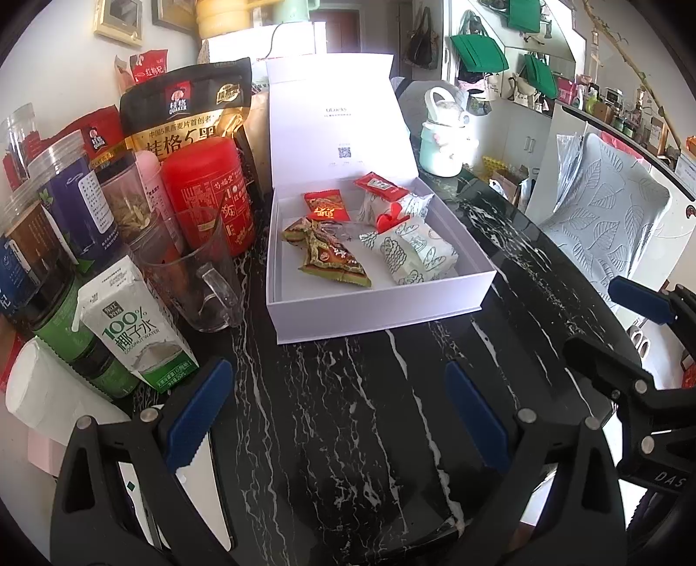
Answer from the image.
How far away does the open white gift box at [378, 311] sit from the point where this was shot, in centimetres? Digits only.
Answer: 24.2
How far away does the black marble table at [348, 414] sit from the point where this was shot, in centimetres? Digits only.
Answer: 20.4
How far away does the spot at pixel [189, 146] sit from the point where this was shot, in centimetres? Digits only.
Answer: 27.1
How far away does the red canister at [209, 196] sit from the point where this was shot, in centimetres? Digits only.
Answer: 27.1
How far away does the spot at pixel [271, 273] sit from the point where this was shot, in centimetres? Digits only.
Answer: 25.3
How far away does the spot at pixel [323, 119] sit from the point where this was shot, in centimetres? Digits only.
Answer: 37.8
